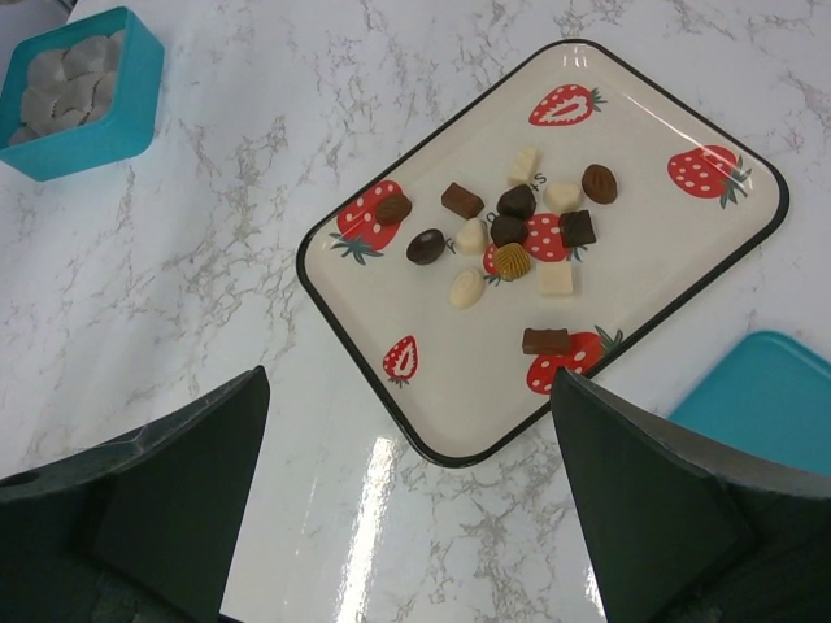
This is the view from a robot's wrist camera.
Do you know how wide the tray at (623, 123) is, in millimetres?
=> 355
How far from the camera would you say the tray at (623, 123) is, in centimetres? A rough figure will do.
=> 45
